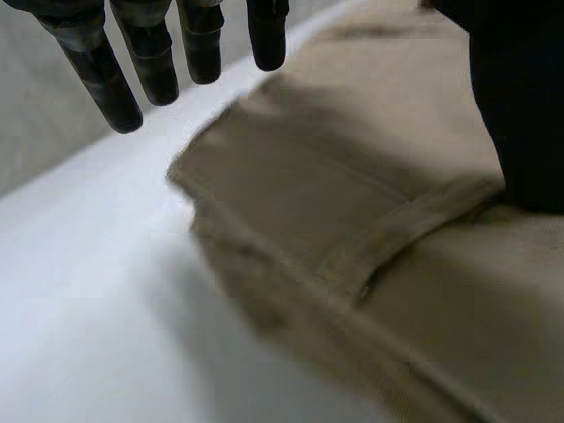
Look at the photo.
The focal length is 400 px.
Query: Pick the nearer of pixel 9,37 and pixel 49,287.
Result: Of pixel 9,37 and pixel 49,287, the lower depth value goes to pixel 49,287.
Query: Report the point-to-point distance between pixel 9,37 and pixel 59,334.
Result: A string stretched from pixel 9,37 to pixel 59,334 would measure 456 mm.
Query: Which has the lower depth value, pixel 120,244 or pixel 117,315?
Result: Of pixel 120,244 and pixel 117,315, the one in front from the camera's view is pixel 117,315.
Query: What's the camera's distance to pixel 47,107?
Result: Seen from the camera, pixel 47,107 lies at a depth of 537 mm.
